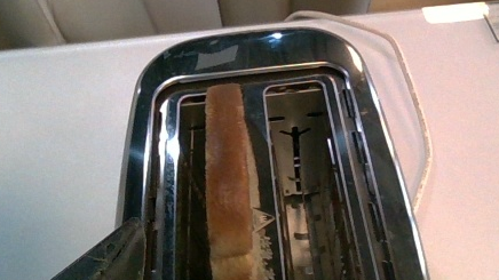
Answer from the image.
the chrome toaster near (272, 222) L/R = left
the bread near (228, 200) L/R = left
end effector to the chrome toaster near (272, 222) axial = 10.2 centimetres
